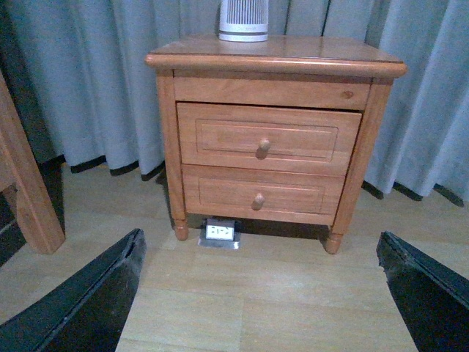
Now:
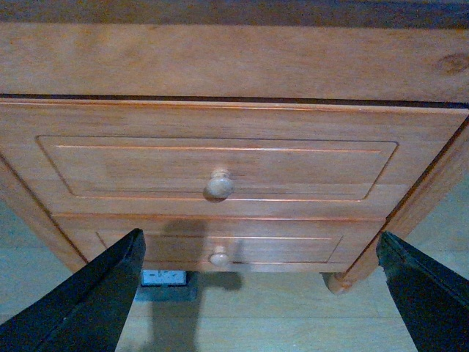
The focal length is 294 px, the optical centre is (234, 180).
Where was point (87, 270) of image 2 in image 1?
on the gripper
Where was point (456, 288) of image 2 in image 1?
on the gripper
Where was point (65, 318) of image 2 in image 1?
on the gripper
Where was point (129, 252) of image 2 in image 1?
on the gripper
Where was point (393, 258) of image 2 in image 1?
on the gripper
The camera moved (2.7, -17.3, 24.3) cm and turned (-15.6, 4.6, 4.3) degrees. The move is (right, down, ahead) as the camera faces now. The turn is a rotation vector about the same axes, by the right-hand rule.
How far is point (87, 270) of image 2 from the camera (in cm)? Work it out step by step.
Match in image 1: it moves with the camera, so can't triangulate
Estimated depth ~ 7.6 cm
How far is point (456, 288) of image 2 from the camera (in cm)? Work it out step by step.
Match in image 1: it moves with the camera, so can't triangulate
Estimated depth ~ 7.1 cm
